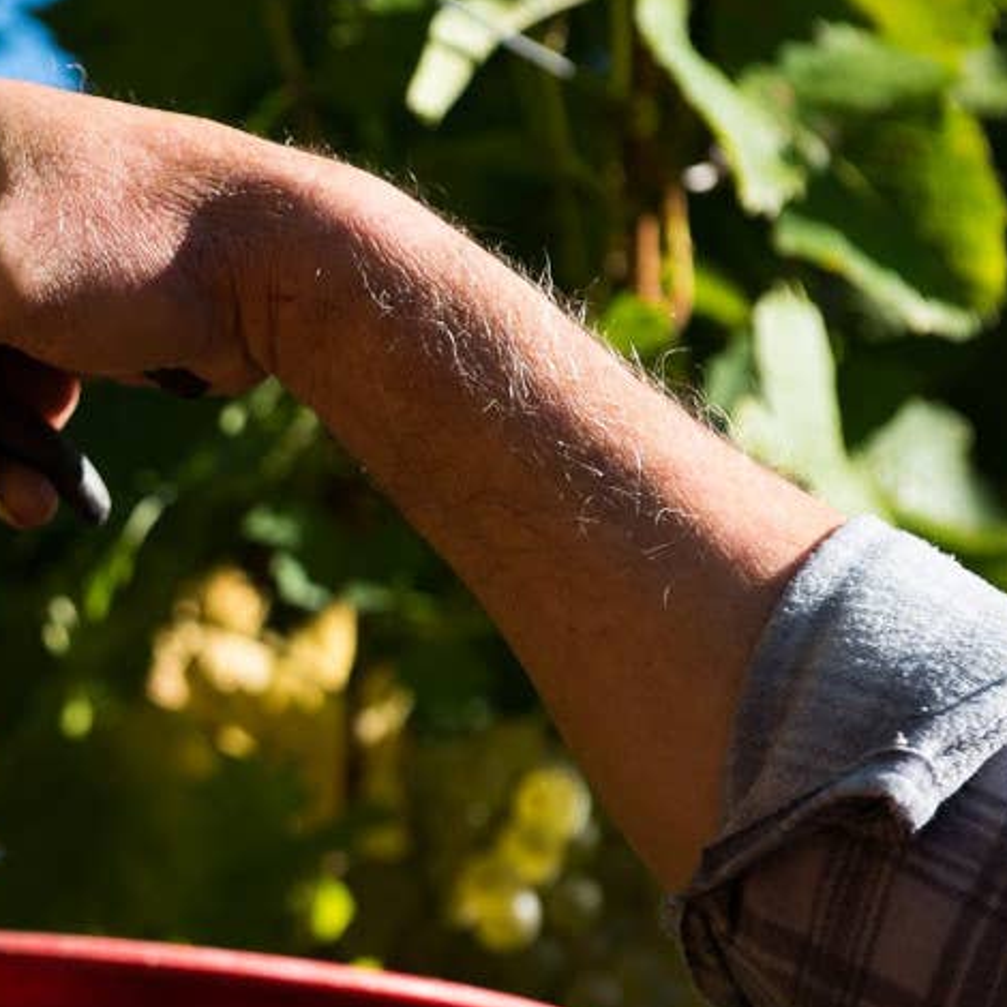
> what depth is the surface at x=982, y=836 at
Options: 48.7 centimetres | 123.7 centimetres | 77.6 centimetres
123.7 centimetres
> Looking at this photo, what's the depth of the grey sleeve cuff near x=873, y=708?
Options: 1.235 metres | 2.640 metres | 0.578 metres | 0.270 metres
1.235 metres
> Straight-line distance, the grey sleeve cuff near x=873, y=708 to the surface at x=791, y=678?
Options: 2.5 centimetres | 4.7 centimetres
2.5 centimetres
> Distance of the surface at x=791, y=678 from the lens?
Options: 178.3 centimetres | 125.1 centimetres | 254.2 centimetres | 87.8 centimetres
125.1 centimetres
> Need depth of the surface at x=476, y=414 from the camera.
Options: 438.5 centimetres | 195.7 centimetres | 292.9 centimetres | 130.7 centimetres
130.7 centimetres
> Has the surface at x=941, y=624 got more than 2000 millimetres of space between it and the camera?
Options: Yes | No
No
